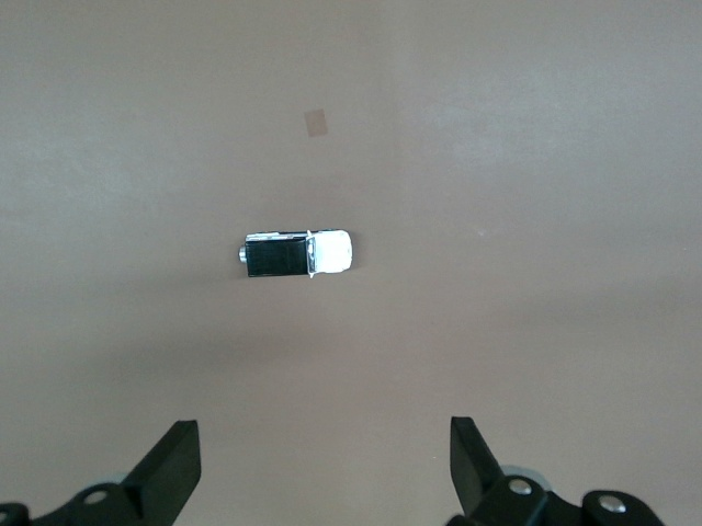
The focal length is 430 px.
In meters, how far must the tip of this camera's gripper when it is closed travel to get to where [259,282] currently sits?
0.40

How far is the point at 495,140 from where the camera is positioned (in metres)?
0.51

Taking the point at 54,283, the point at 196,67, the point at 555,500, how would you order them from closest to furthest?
the point at 555,500
the point at 196,67
the point at 54,283

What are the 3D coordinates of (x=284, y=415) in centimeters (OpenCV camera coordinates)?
(-9.5, 20.1, 57.6)

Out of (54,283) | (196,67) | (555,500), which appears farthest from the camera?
(54,283)

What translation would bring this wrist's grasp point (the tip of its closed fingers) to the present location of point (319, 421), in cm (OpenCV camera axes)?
(-3.7, 14.7, 41.4)

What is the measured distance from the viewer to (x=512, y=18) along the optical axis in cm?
48.9

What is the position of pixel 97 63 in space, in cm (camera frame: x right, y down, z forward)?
(-29.9, -23.8, 49.0)

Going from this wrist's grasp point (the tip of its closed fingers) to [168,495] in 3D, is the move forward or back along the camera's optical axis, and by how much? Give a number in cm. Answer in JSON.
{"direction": "back", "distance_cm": 3.9}

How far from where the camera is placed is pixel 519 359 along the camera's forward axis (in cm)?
56.7

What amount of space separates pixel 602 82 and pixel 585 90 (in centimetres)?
2.2

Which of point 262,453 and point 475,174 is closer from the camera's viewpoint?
point 475,174

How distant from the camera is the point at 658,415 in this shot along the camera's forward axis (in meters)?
0.58

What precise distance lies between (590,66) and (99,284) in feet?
2.17

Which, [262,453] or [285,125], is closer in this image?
[285,125]

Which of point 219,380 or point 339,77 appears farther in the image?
point 219,380

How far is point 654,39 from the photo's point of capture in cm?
49.6

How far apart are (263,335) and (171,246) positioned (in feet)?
0.53

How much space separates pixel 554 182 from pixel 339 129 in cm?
27.3

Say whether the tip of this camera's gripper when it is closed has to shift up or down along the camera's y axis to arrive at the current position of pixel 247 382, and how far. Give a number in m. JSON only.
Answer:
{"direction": "down", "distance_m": 0.092}

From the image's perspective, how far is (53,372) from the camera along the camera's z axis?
0.56 metres

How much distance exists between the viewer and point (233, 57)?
0.49 m

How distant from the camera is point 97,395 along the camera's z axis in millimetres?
565

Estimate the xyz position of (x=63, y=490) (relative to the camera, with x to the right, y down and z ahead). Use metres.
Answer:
(-0.406, 0.311, 0.589)

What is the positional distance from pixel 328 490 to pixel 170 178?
0.47m

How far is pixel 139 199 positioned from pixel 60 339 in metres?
0.21

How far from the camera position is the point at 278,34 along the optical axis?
0.49m
